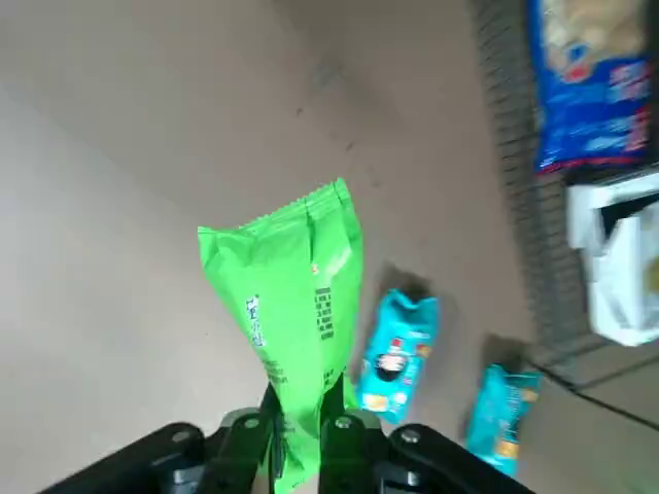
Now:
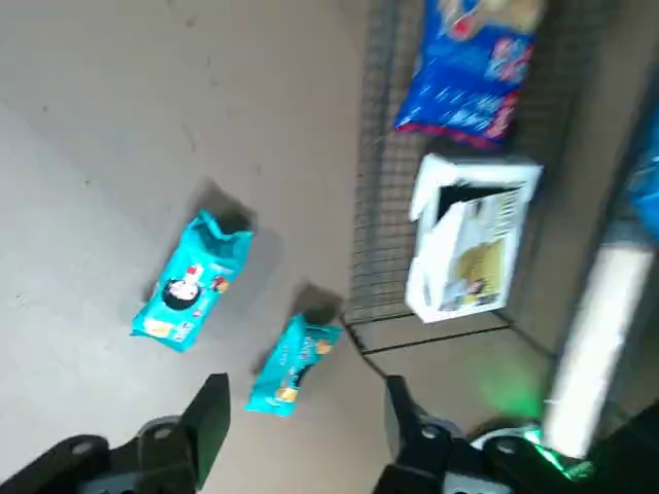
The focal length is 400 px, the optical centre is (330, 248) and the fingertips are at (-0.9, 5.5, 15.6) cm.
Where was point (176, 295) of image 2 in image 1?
[386, 368]
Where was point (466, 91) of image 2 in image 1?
[597, 120]
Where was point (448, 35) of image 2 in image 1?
[565, 83]
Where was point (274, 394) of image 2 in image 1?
[492, 453]
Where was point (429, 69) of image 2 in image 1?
[556, 114]
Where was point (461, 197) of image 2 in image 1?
[624, 212]
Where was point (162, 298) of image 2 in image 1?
[373, 373]
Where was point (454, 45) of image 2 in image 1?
[573, 89]
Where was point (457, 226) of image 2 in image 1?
[633, 240]
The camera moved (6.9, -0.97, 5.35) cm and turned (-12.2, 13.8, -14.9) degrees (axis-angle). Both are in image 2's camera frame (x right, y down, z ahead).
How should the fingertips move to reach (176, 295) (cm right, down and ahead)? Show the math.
In image 1: (386, 368)
Lens distortion: small
Corrected for the turn = (386, 368) rotated by (12.2, -13.8, 14.9) degrees = (269, 278)
Disparity in x = 269 − 176 = 93 px
Pixels from centre = 269 − 330 = -61 px
Depth = (focal length × move right − pixels from centre × move ahead) / disparity = (400 × 6.9 − (-61) × 5.35) / 93 = (2760 − (-326.35)) / 93 = 3086.35 / 93 = 33.2 cm
Right of the camera = (x − centre x) × depth / focal length = (176 − 330) × 33.2 / 400 = -12.8 cm
Down from the camera = (y − centre y) × depth / focal length = (295 − 248) × 33.2 / 400 = 3.9 cm
Offset = (right, down, depth) − fingertips = (-12.8, 3.9, 33.2) − (-0.9, 5.5, 15.6) = (-11.9, -1.6, 17.6) cm
Between the fingers? no
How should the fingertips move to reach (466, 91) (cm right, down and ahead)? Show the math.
In image 1: (597, 120)
Lens distortion: small
Corrected for the turn = (597, 120) rotated by (12.2, -13.8, 14.9) degrees = (521, 103)
Disparity in x = 521 − 466 = 55 px
Pixels from centre = 521 − 330 = 191 px
Depth = (focal length × move right − pixels from centre × move ahead) / disparity = (400 × 6.9 − 191 × 5.35) / 55 = (2760 − 1021.85) / 55 = 1738.15 / 55 = 31.6 cm
Right of the camera ≈ 10.8 cm
Down from the camera ≈ -12.6 cm
Offset = (right, down, depth) − fingertips = (10.8, -12.6, 31.6) − (-0.9, 5.5, 15.6) = (11.7, -18.1, 16.0) cm
Between the fingers? no
